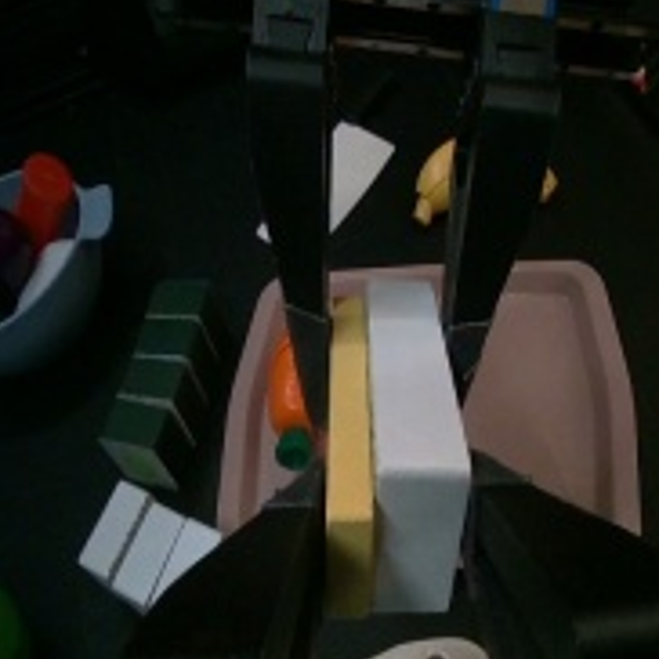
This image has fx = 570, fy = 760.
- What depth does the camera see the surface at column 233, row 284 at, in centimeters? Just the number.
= 39.3
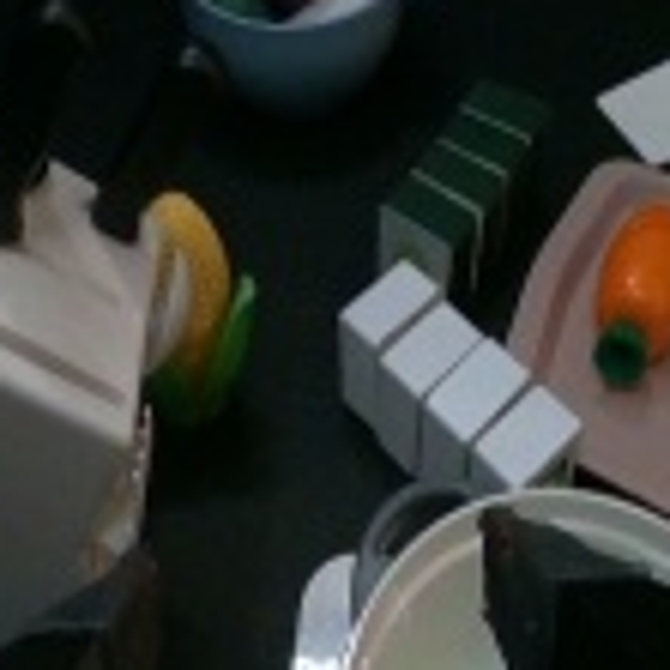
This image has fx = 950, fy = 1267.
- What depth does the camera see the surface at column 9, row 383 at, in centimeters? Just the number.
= 25.0
